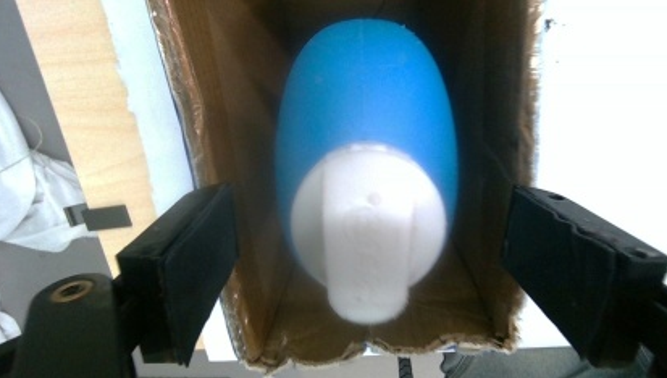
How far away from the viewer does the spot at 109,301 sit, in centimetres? 6.2 cm
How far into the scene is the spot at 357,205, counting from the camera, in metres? 0.068 m
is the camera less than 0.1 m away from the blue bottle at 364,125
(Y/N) Y
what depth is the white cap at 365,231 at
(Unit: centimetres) 6.9 cm
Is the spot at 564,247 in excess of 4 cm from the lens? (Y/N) Y
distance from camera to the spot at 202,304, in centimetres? 8.1 cm
